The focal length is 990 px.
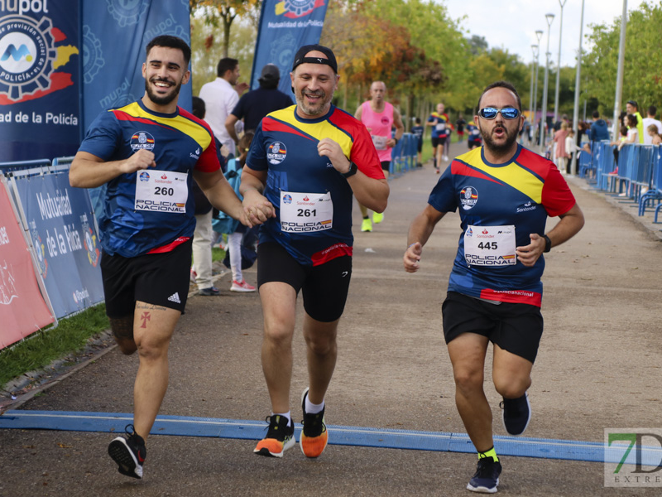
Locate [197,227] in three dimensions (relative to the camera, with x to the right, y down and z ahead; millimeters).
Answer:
(-1275, -201, 9355)

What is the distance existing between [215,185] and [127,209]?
57 cm

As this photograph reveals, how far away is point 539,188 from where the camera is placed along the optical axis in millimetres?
4655

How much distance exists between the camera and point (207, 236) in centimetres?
966

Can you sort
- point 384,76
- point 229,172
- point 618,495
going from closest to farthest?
point 618,495 < point 229,172 < point 384,76

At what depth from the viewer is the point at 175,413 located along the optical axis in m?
5.80

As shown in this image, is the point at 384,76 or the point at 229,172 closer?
the point at 229,172

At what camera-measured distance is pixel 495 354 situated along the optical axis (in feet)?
15.3

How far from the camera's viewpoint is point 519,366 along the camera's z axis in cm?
456

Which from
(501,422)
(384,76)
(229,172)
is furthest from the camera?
(384,76)

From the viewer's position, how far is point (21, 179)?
313 inches

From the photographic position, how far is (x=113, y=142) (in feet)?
15.6

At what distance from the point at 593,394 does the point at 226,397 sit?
237cm

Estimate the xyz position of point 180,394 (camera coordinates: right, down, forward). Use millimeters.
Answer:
(-958, 932, 6250)

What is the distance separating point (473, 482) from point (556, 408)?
1678 mm

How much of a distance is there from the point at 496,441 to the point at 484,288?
3.58 ft

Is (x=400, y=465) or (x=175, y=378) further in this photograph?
(x=175, y=378)

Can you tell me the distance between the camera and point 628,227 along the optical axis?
17683mm

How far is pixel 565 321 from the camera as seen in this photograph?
901 centimetres

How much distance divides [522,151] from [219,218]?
5624mm

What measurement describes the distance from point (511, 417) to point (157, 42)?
2.51 m

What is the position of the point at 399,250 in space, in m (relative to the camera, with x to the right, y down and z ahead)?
(0.96, 0.03, 13.91)

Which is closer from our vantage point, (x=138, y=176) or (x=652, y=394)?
(x=138, y=176)
